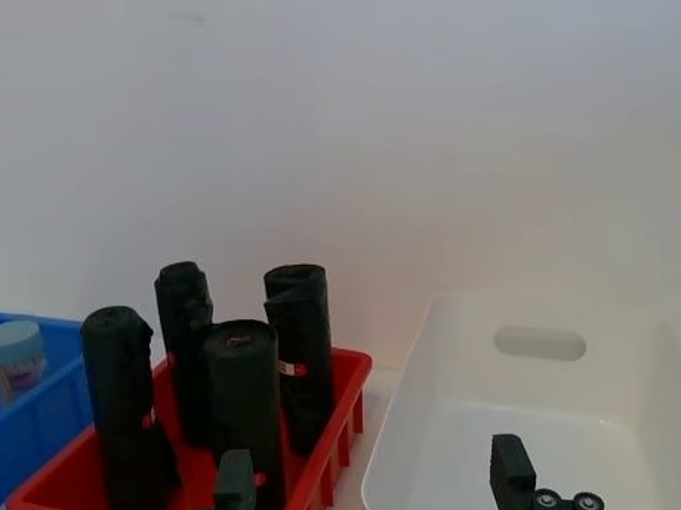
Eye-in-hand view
Please tell me the depth of point (468, 30) as seen from the camera.
Answer:
48.5 centimeters
Let me know the depth of point (610, 249).
Answer:
50.8 centimeters
Where along the depth axis is point (310, 379), counting from the camera?
Answer:
45.3 centimeters
Measure point (551, 200) to point (310, 379), straight line.
Answer:
26.1 centimeters
